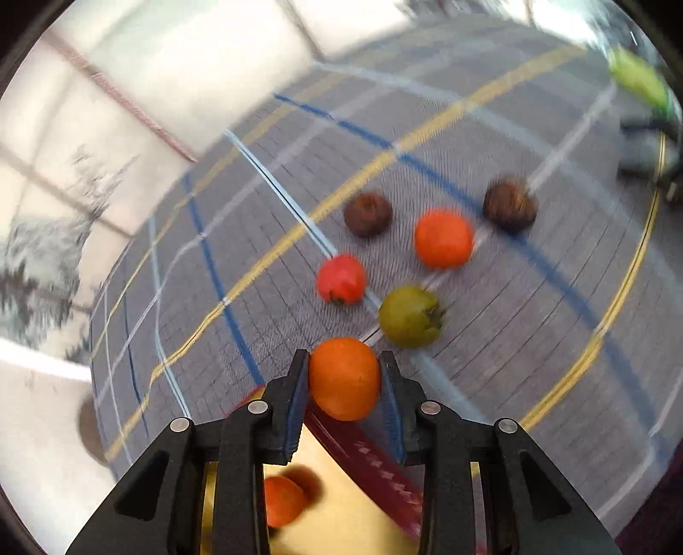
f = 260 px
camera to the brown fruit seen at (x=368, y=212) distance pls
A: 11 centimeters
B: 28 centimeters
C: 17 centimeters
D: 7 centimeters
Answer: C: 17 centimeters
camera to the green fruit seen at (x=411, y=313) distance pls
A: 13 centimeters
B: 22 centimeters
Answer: A: 13 centimeters
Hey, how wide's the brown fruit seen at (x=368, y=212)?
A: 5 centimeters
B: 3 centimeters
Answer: B: 3 centimeters
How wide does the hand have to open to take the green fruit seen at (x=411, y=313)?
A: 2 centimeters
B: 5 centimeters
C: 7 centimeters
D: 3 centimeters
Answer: D: 3 centimeters
